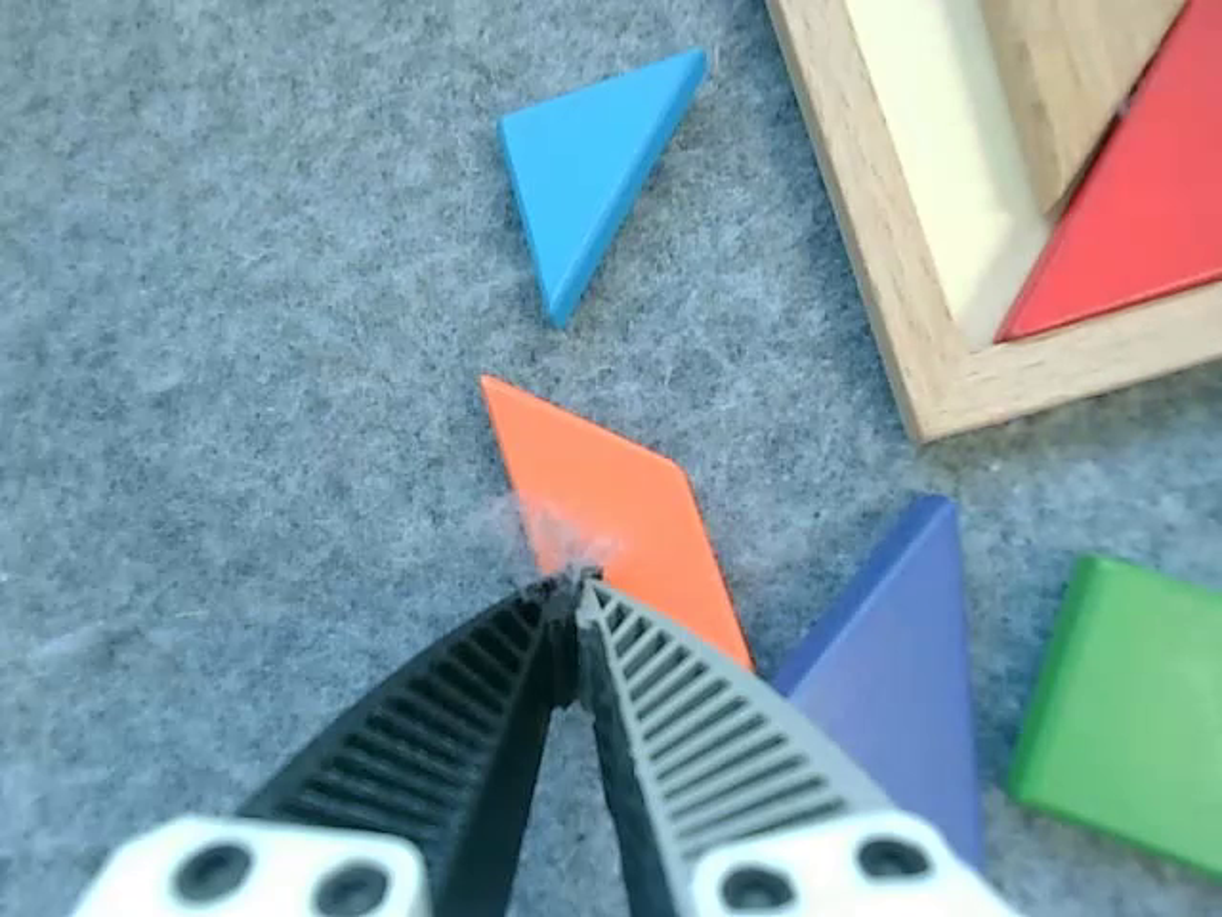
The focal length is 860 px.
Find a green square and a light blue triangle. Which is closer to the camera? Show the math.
Green square: at (1117, 755), depth ≈ 11.3 cm
Light blue triangle: at (583, 148), depth ≈ 13.4 cm
Depths: 11.3 < 13.4
Closer: green square
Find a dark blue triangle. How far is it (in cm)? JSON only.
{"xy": [875, 673], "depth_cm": 11.6}
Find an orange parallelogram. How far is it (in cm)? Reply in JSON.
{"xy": [617, 495], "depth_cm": 12.7}
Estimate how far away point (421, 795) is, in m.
0.084
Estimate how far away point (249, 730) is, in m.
0.143
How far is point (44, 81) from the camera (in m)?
0.161
